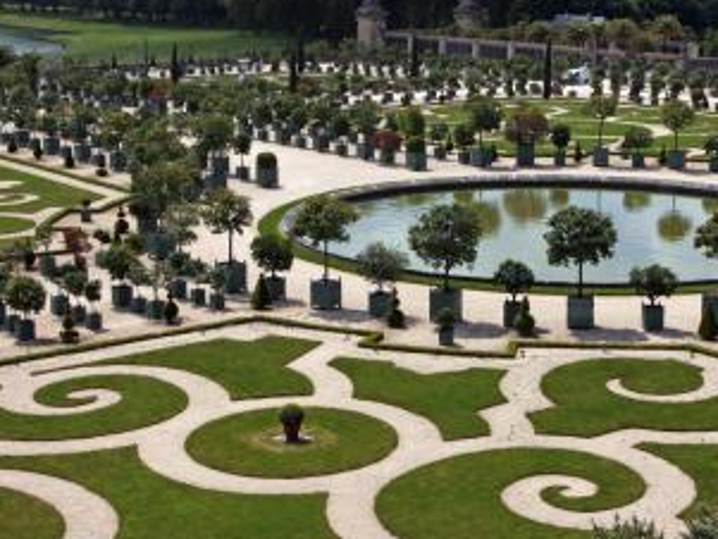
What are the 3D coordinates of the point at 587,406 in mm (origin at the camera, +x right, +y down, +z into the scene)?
(6351, 3805, 41257)

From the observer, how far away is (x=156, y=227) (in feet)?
210

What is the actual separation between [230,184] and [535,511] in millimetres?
46377

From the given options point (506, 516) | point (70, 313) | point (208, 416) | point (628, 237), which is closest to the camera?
point (506, 516)

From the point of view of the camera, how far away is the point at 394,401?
4186 cm

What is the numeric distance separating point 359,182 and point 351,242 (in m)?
14.6

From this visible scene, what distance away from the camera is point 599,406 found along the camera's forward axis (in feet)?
135

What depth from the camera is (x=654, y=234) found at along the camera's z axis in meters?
65.5

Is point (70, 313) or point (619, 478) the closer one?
point (619, 478)

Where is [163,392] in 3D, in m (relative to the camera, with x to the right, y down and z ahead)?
(-5.60, 3.52, 43.04)

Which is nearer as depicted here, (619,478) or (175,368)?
(619,478)

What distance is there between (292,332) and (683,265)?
58.4ft

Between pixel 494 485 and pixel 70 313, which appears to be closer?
pixel 494 485

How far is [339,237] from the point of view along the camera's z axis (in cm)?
5558

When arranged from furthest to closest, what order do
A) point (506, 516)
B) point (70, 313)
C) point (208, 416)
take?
point (70, 313) > point (208, 416) > point (506, 516)

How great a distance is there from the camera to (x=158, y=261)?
180 ft

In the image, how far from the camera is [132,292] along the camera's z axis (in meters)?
54.2

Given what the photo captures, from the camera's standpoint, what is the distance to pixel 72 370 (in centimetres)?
4526

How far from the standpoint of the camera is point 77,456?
37986 millimetres

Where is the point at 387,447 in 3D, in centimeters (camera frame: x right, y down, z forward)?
(73, 455, 3821)

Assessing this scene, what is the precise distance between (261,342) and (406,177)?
1277 inches

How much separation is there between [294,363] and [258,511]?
1189 cm

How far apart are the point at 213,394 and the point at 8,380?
6370mm
